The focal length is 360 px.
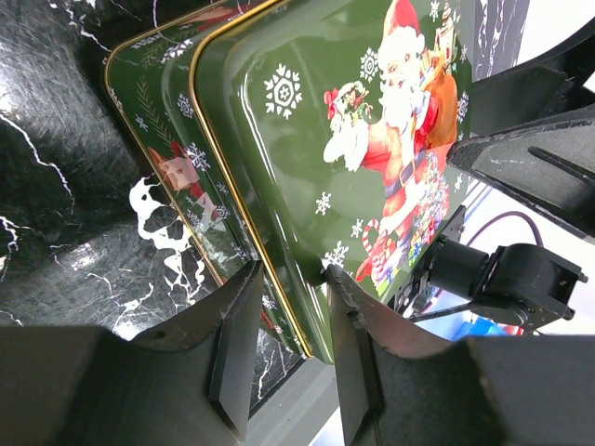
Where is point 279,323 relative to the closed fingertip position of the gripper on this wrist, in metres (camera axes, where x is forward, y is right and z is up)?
(0.020, -0.007, -0.026)

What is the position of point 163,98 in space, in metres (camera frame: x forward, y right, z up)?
(0.107, -0.040, 0.038)

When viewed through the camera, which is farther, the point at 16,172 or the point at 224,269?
the point at 224,269

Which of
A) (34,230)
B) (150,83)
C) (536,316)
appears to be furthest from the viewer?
(536,316)

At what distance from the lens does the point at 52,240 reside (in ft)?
0.443

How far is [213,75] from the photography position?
93mm

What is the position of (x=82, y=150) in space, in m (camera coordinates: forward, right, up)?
(0.133, -0.080, 0.028)

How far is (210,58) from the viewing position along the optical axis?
0.307 ft

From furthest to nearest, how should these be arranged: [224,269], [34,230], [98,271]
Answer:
[224,269] > [98,271] > [34,230]

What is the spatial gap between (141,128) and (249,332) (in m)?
0.081

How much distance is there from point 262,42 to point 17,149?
3.53 inches

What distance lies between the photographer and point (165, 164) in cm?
13.6

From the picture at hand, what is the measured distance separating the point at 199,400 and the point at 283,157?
0.072 metres

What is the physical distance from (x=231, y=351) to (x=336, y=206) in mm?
71

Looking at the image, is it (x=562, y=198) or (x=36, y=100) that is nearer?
(x=36, y=100)

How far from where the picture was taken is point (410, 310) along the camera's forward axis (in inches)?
18.48

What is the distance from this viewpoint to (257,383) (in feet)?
0.889

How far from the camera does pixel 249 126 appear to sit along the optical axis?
10.0cm

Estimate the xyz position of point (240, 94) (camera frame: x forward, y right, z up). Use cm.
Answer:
(9.4, -1.5, 3.5)

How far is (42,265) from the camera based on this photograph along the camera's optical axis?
13.5cm

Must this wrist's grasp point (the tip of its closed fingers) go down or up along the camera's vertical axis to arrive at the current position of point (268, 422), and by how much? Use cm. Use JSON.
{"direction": "down", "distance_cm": 14.3}

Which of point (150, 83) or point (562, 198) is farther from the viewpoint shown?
point (562, 198)

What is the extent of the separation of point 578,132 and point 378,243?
10.0 centimetres

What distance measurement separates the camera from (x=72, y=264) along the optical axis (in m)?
0.143

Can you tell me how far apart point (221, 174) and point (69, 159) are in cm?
6.2

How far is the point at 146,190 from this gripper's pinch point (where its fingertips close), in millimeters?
74

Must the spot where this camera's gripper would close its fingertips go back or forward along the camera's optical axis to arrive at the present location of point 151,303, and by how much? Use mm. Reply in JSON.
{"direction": "forward", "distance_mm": 28}
